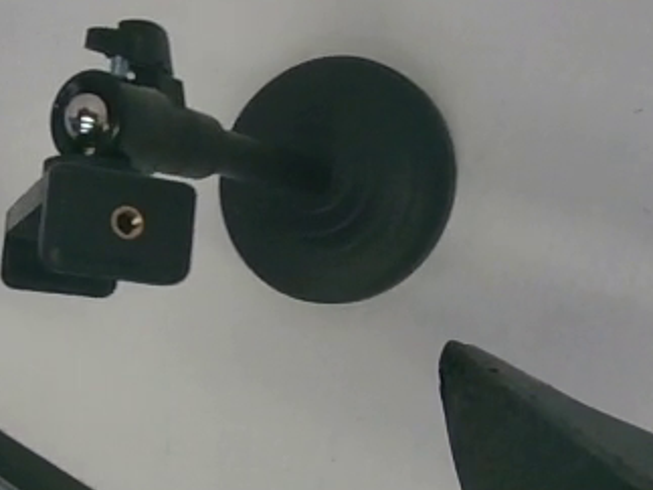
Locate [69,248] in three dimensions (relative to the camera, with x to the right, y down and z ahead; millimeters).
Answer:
(-57, 1, 170)

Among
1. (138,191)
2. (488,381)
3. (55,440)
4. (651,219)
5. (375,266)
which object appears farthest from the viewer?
(55,440)

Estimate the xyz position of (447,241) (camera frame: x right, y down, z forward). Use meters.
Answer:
(0.050, -0.001, 0.345)

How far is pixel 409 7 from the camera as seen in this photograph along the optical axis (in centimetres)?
35.8

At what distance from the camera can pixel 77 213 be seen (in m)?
0.172

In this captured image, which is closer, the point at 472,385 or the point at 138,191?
the point at 472,385

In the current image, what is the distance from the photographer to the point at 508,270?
33.5 cm

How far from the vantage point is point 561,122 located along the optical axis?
13.02 inches

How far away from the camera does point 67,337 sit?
0.425m

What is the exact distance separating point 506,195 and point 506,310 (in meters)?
0.047

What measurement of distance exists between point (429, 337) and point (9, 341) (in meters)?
0.249

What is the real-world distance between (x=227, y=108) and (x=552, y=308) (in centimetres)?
17.9

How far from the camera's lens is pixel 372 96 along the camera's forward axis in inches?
13.70

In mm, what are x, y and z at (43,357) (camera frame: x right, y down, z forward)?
(-161, 64, 431)

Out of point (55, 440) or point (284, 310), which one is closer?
point (284, 310)

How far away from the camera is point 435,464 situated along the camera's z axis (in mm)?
342

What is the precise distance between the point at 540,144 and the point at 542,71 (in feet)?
0.097

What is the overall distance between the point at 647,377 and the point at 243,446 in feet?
0.589

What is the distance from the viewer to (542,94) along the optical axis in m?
0.334

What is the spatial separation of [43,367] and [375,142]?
9.03 inches

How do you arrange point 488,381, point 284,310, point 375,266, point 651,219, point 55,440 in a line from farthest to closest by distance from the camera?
point 55,440, point 284,310, point 375,266, point 651,219, point 488,381

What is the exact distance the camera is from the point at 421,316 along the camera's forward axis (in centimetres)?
34.8

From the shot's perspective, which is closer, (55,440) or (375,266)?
(375,266)
